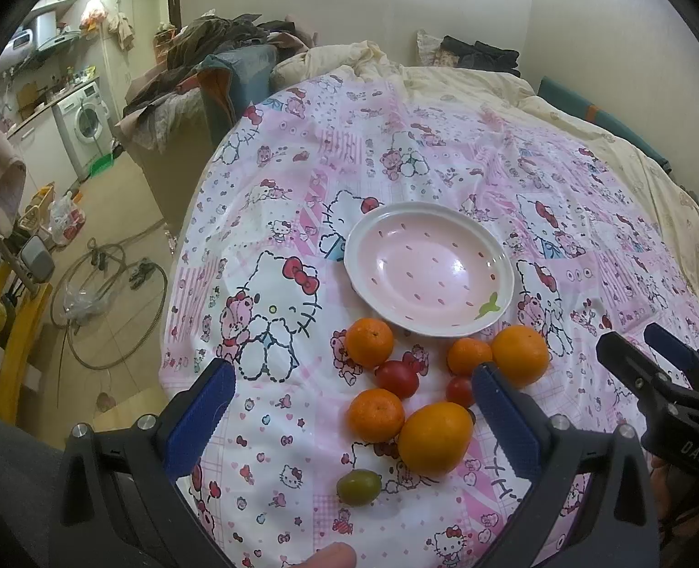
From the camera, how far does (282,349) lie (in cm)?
23.4

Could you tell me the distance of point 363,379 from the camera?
0.777 feet

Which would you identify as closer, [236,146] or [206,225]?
[206,225]

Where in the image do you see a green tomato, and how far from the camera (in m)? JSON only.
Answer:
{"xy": [359, 487], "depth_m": 0.159}

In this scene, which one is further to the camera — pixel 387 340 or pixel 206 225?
pixel 206 225

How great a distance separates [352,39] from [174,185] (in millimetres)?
1180

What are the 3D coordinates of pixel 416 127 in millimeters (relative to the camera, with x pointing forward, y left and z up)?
(561, -152, 357)

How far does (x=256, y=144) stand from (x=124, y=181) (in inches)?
66.76

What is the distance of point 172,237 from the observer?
3.125 ft

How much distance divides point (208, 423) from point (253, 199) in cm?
33.6

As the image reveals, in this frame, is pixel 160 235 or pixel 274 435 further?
pixel 160 235

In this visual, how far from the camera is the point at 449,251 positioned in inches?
13.59

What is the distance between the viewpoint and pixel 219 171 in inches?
15.01

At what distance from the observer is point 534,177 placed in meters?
0.44

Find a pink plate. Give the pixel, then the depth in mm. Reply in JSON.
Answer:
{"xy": [429, 272], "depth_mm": 325}

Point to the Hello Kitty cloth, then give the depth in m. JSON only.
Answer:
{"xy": [278, 245], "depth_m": 0.298}

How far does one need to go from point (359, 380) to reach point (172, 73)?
884 millimetres

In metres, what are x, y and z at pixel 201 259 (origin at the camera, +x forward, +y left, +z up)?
(0.334, 0.195, 0.032)

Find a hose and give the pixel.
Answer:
[163, 304]

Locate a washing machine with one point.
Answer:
(85, 122)

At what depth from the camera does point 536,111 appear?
851mm

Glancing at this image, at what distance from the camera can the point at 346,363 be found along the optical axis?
244 mm
